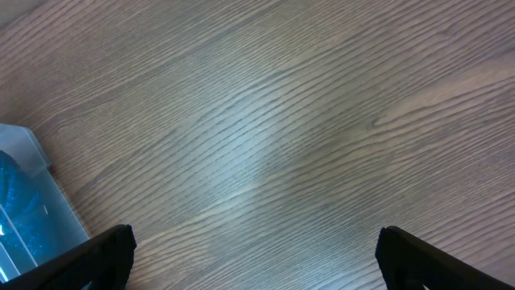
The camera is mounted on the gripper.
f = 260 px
(1) State the lateral offset of the sparkly blue garment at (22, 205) with respect to the gripper tips.
A: left 29 cm
B: right 29 cm
Solution: A
(2) Measured only along the gripper's pointing direction, how far away from the fingertips is the sparkly blue garment?
A: 18 cm
B: 10 cm
Solution: A
